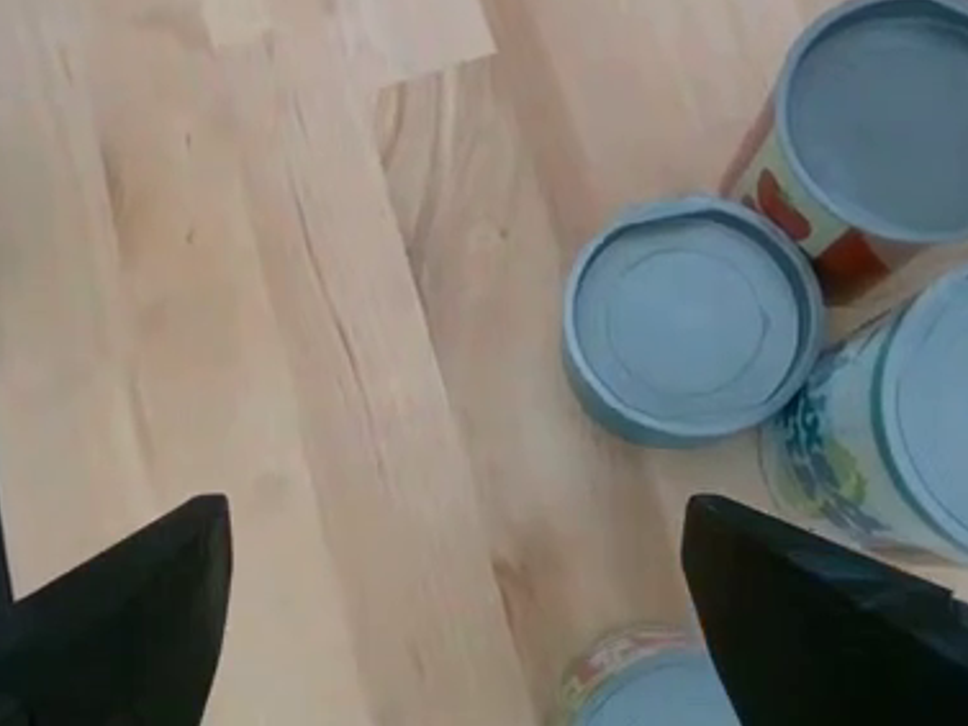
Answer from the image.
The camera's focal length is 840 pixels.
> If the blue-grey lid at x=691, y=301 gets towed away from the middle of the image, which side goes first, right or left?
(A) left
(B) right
B
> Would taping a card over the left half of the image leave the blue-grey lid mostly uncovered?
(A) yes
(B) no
A
